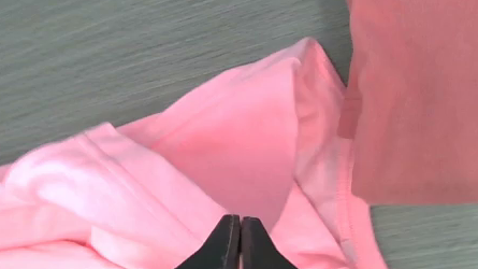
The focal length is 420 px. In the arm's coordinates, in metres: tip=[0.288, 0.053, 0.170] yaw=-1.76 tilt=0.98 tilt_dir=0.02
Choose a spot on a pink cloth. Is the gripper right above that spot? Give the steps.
Pink cloth: pixel (109, 204)
Going straight down, the gripper lands at: (307, 218)
Gap right in the picture ≈ -0.129 m
Gap up in the picture ≈ 0.008 m
Picture right, in the arm's axes = (cos(yaw), sin(yaw)) = (cos(-1.76), sin(-1.76)) = (-0.188, -0.982)
Picture up, in the arm's axes = (-sin(yaw), cos(yaw)) = (0.982, -0.188)
Move = gap right · picture right + gap up · picture up = -0.129 · (-0.188, -0.982) + 0.008 · (0.982, -0.188) = (0.032, 0.125) m
New position = tip + move = (0.288, 0.053) + (0.032, 0.125) = (0.320, 0.178) m
Length of the move = √(0.032² + 0.125²) = 0.129 m
Lined up (within 0.02 m)? 0.129 ≥ 0.02, so no
